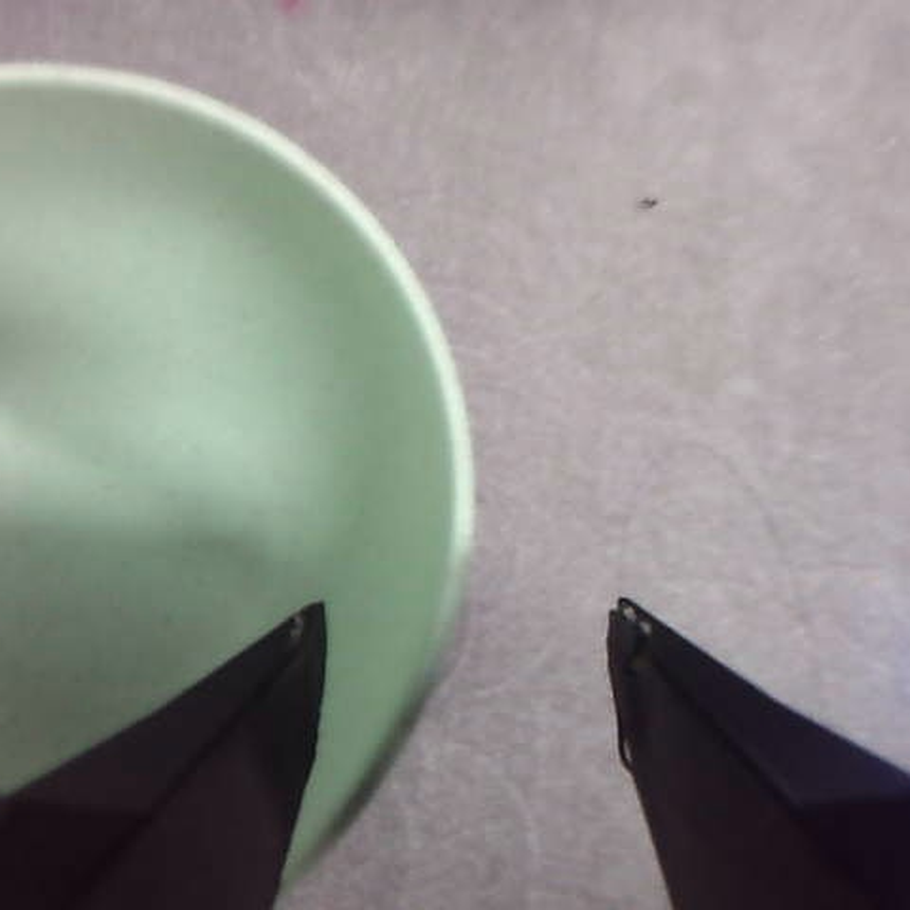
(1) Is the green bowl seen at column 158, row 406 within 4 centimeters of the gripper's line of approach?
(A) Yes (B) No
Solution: (B) No
